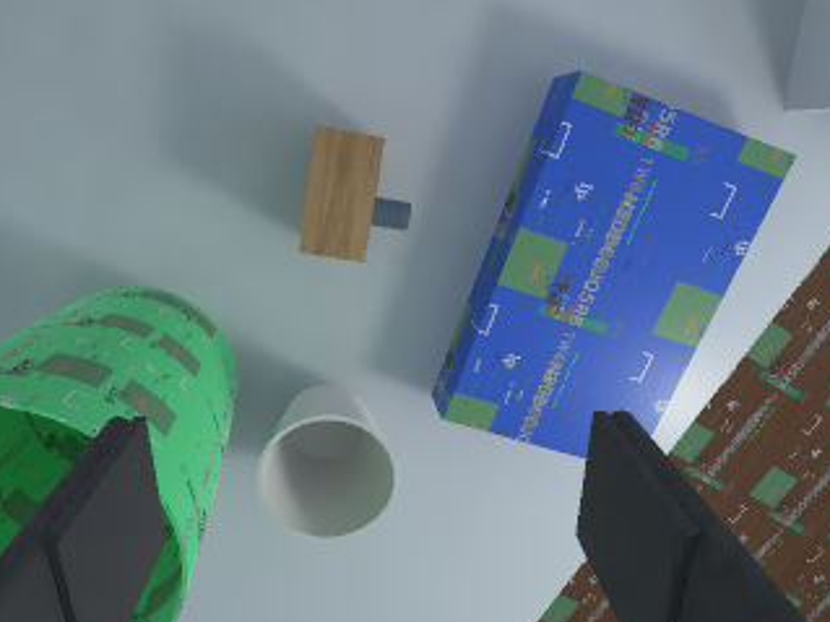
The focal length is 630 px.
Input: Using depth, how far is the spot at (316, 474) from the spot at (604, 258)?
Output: 23.1 cm
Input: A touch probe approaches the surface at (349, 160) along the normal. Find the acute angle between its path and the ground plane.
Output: 90 deg
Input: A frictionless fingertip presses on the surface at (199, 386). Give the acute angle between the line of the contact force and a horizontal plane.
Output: 1 deg
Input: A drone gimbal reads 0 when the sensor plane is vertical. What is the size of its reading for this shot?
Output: 73 deg
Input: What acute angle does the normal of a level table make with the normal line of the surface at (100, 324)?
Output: 89 deg
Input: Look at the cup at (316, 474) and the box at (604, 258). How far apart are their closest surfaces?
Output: 3.9 cm
